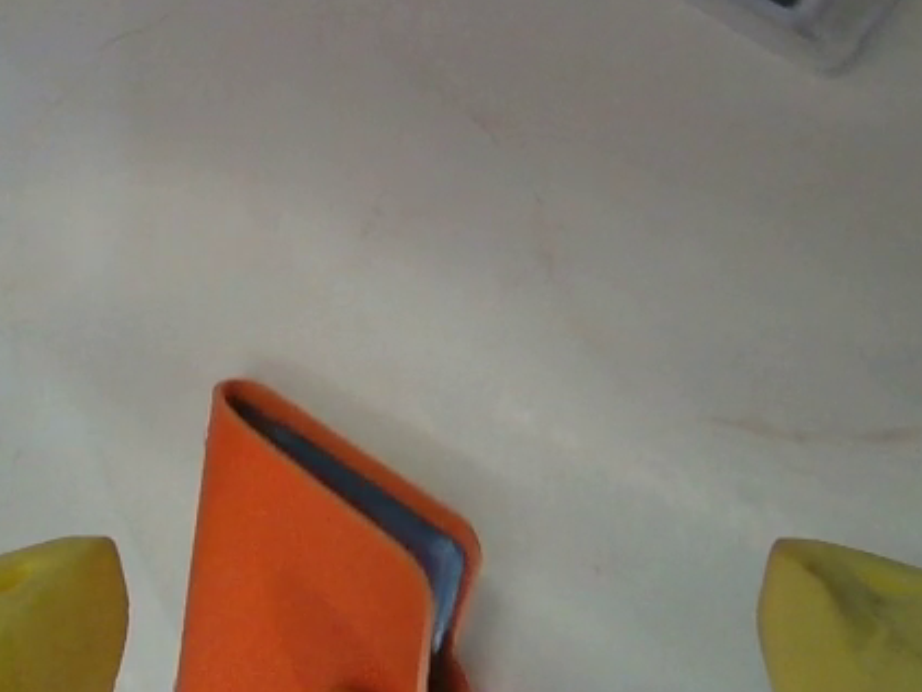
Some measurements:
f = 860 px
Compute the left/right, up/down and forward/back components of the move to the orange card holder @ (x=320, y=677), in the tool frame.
left by 0.025 meters, then down by 0.082 meters, then forward by 0.051 meters
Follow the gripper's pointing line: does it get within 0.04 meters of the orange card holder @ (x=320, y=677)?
no
